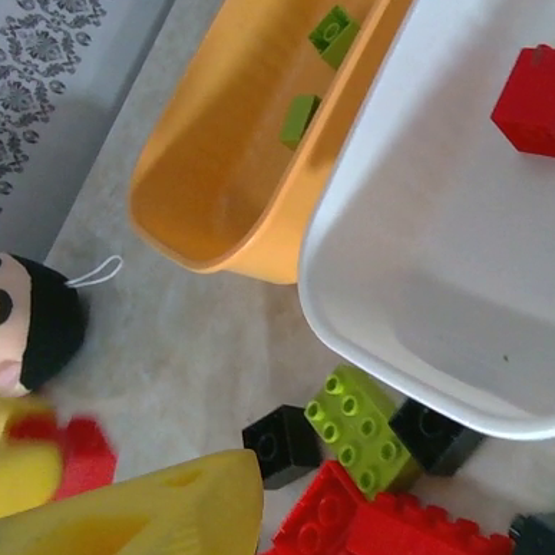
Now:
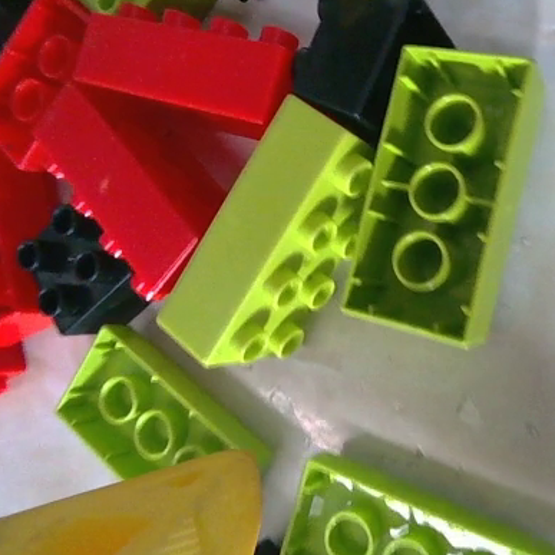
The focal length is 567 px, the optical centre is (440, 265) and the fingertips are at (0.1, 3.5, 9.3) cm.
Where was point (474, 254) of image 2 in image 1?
out of view
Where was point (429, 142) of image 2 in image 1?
out of view
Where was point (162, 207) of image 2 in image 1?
out of view
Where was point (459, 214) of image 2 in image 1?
out of view
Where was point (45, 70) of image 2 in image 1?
[321, 520]
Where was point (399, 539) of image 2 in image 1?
out of view
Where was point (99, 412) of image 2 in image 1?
out of view
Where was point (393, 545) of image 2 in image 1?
out of view
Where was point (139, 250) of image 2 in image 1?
out of view
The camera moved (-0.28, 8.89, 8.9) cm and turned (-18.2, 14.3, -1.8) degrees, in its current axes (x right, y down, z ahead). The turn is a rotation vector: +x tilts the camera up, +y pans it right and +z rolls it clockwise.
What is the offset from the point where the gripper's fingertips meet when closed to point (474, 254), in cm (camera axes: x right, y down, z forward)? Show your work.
Same point in image 1: out of view, so can't triangulate
Estimated depth ≈ 12.9 cm
Right of the camera = (x - centre x) * depth / focal length = (474 - 440) * 12.9 / 567 = 0.8 cm
Down from the camera = (y - centre y) * depth / focal length = (254 - 265) * 12.9 / 567 = -0.3 cm
From the fingertips = (right, down, depth) - fingertips = (0.8, -0.3, 12.9) - (0.1, 3.5, 9.3) = (0.7, -3.8, 3.6) cm
If I closed now, would that point be between the fingertips? no
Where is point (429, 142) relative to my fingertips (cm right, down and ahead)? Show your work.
Same point in image 1: out of view, so can't triangulate
Estimated depth ≈ 13.6 cm
Right of the camera = (x - centre x) * depth / focal length = (429 - 440) * 13.6 / 567 = -0.3 cm
Down from the camera = (y - centre y) * depth / focal length = (142 - 265) * 13.6 / 567 = -3.0 cm
From the fingertips = (right, down, depth) - fingertips = (-0.3, -3.0, 13.6) - (0.1, 3.5, 9.3) = (-0.4, -6.5, 4.3) cm
If I closed now, would that point be between the fingertips? no
